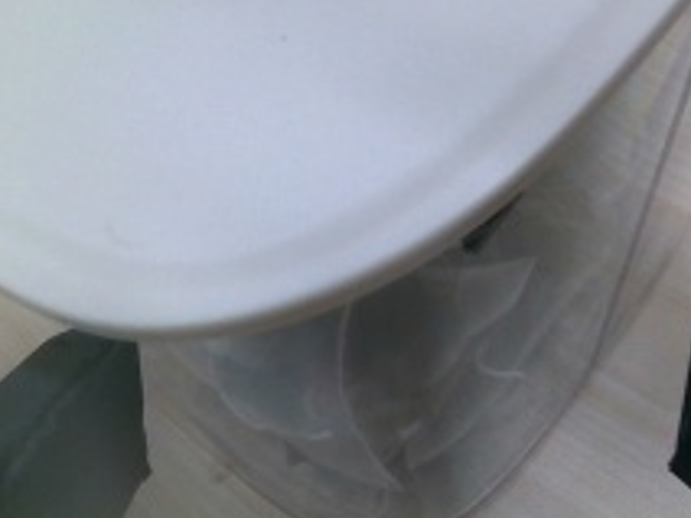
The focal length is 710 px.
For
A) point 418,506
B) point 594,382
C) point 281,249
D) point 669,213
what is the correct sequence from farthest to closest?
point 669,213, point 594,382, point 418,506, point 281,249

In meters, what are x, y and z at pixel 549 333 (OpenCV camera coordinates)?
(0.034, 0.013, 0.119)

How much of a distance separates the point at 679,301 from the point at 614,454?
4.9cm

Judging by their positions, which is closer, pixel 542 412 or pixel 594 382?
pixel 542 412

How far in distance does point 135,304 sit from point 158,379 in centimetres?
13.0

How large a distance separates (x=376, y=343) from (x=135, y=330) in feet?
0.116

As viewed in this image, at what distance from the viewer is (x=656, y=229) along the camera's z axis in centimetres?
20.1

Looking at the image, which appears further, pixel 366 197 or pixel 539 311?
pixel 539 311

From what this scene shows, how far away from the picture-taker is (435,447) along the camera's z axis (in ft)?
0.391

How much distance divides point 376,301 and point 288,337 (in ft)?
0.049

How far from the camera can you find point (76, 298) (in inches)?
2.73

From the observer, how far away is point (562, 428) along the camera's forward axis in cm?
16.8

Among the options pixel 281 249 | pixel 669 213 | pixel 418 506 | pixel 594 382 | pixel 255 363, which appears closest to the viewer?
pixel 281 249

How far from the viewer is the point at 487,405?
0.120 meters

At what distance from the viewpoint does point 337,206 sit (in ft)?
0.231

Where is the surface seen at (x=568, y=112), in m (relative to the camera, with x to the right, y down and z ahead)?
(0.023, -0.015, 0.074)

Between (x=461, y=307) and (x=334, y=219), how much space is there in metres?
0.032

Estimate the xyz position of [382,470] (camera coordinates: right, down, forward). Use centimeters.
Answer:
(0.6, 3.6, 11.7)

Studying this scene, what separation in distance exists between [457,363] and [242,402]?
0.113 feet

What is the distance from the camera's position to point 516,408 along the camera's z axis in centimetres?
13.4

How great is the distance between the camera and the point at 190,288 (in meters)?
0.067

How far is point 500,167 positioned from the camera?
7.0 cm

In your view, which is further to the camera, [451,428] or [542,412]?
[542,412]
